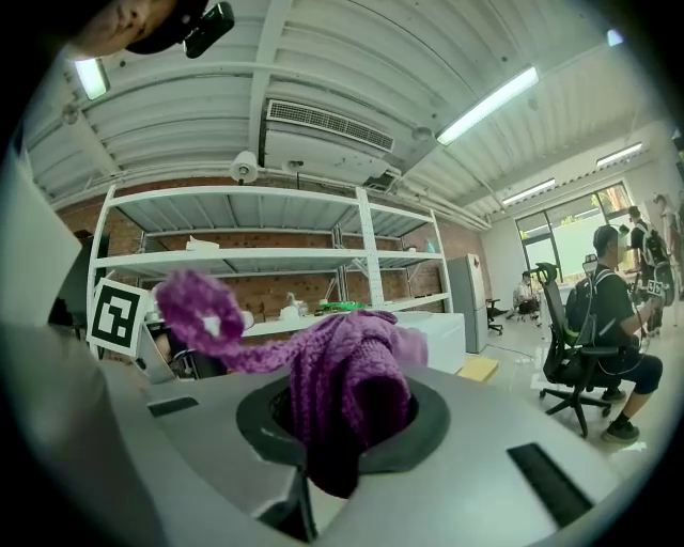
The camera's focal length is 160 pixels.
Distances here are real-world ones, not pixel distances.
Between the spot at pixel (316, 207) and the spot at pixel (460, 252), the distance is 3.35 meters.
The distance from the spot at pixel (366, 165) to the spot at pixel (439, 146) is 0.94 meters.
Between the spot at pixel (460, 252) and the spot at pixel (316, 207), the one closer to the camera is the spot at pixel (316, 207).
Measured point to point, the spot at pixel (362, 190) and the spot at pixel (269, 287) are 1.21 meters apart.
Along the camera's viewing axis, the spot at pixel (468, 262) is 2.03 meters out.
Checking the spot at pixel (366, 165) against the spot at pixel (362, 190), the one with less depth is the spot at pixel (362, 190).
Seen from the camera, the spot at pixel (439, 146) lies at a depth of 1.44 meters.
